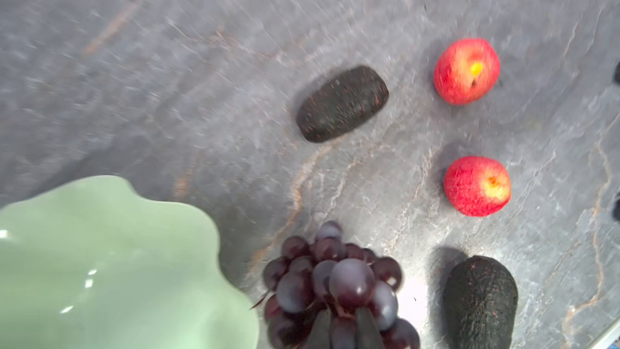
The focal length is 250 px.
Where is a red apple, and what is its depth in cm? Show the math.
Position in the image: (466, 74)
Edge pixels: (445, 50), (487, 92)
Size in pixels = √((487 − 445)² + (92 − 50)²) = 59 px
Physical size ≈ 5.2 cm
Depth = focal length × physical size ÷ size in pixels = 250 × 5.2 ÷ 59 = 22.0 cm
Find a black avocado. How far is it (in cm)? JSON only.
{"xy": [480, 297], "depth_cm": 19.7}
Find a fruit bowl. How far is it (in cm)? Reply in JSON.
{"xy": [116, 320], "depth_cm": 22.2}
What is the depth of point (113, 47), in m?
0.26
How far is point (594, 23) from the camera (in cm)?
28.5
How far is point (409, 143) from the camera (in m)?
0.26
